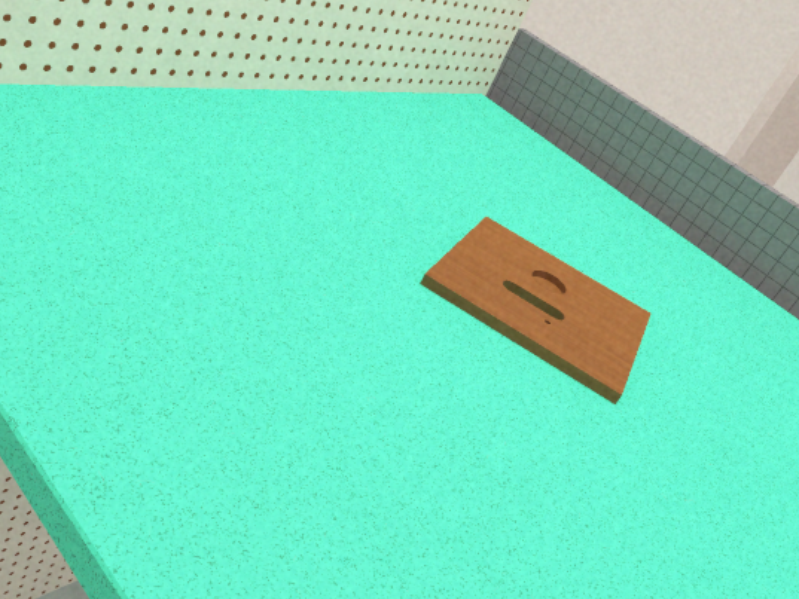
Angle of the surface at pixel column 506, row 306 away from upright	90 degrees
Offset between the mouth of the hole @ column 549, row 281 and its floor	0.3 inches
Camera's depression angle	30 degrees
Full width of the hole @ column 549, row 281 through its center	1.5 inches
